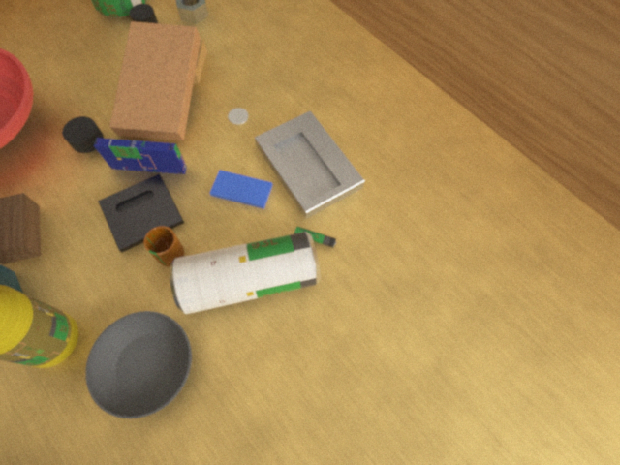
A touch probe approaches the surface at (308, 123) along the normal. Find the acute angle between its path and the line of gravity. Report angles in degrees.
0
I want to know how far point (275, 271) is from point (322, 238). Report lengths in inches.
3.0
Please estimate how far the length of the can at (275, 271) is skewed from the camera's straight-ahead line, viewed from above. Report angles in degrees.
74
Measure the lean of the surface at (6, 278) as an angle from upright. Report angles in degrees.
0
